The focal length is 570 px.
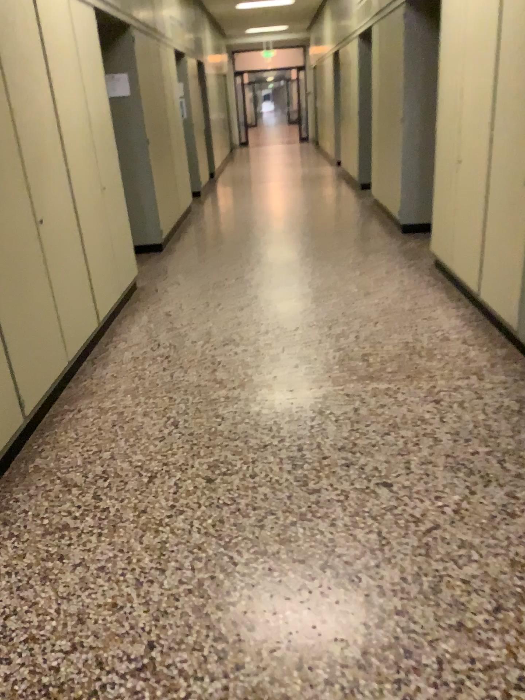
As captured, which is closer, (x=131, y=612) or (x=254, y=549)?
(x=131, y=612)

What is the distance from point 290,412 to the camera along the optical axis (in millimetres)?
2896

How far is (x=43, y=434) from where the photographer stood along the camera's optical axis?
2.86m

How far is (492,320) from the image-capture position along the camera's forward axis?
12.2 feet

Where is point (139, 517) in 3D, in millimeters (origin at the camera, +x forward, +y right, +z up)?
(2242, -478, -684)

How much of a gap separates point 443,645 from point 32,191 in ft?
8.86

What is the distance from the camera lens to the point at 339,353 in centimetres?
352

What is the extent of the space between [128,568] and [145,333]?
7.52 feet

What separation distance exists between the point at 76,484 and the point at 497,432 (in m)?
1.89

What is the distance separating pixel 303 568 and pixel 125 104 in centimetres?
425

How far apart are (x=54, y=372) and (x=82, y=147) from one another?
159 centimetres

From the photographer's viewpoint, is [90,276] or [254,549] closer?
[254,549]

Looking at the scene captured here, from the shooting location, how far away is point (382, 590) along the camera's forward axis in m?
1.83

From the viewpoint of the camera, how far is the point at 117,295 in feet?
14.7

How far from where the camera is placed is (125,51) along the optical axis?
16.0 ft

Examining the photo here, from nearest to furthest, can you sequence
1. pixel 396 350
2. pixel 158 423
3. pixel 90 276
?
pixel 158 423
pixel 396 350
pixel 90 276

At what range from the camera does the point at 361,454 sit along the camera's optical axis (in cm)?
253

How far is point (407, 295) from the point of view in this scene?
14.3ft

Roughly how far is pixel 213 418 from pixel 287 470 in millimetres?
589

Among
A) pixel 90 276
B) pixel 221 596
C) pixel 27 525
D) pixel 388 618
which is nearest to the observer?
pixel 388 618

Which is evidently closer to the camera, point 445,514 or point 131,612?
point 131,612

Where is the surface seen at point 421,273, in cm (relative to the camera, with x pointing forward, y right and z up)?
(481, 134, 58)

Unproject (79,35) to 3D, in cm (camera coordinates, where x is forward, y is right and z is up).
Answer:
(368, -117, 197)
